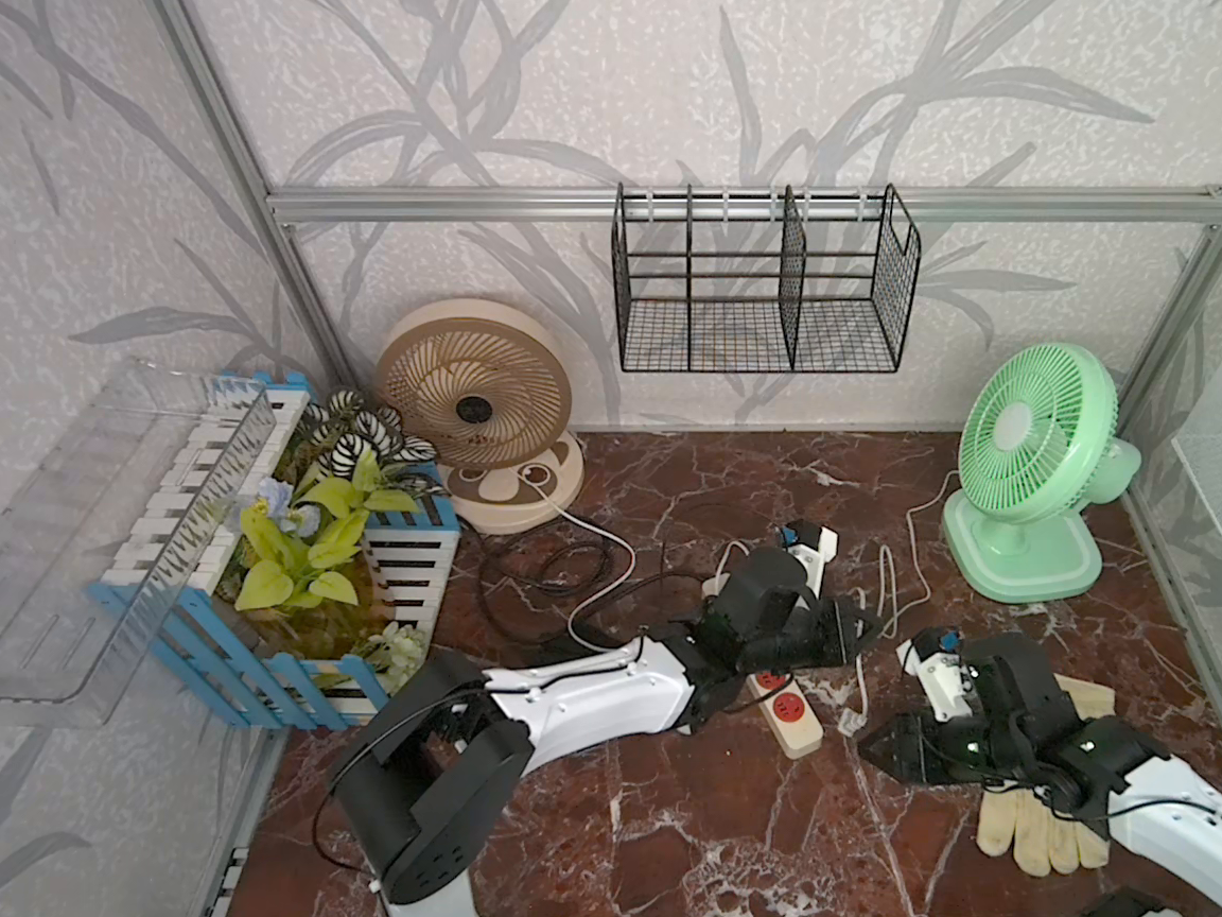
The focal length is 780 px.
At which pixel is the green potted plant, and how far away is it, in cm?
(317, 587), 75.1 cm
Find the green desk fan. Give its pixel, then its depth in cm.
(1044, 443), 85.7 cm
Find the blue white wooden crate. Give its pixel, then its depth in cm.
(277, 569), 75.6 cm
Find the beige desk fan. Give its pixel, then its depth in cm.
(482, 388), 93.8 cm
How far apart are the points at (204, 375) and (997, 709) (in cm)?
90.4
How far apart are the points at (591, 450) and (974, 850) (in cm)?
75.4
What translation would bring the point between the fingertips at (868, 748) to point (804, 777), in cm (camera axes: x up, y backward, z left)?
-5.5, -6.9, 5.8
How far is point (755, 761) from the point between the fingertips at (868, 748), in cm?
14.7
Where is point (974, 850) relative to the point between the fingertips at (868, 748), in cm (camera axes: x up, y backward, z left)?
-11.4, -1.8, -11.7
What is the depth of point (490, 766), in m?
0.457
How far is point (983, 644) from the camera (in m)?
0.695
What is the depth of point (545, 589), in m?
1.047
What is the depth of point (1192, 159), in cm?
94.5
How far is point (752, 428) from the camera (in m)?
1.266
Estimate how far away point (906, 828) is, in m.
0.851
